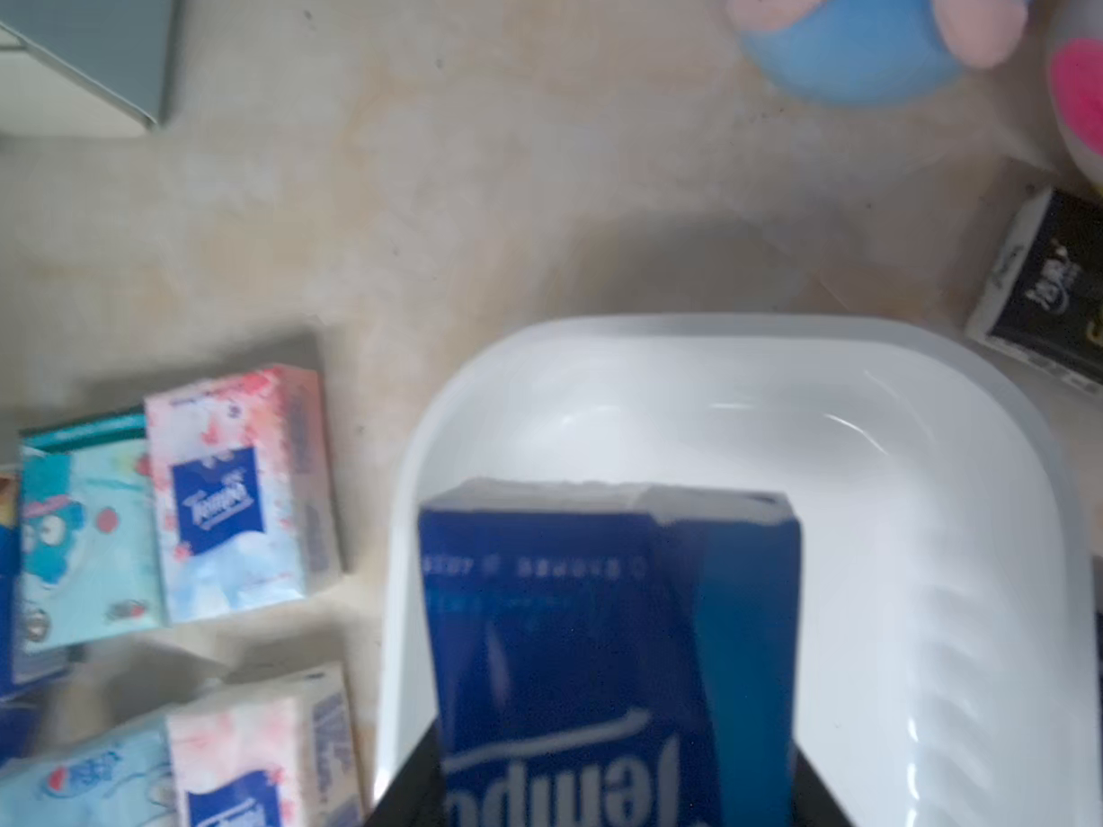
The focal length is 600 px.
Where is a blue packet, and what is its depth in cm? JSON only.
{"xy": [605, 664], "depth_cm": 6.3}
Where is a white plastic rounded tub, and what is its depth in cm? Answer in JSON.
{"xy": [947, 706], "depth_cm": 19.3}
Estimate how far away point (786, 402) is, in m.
0.21
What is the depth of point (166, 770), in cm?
19.6
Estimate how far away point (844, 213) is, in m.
0.21
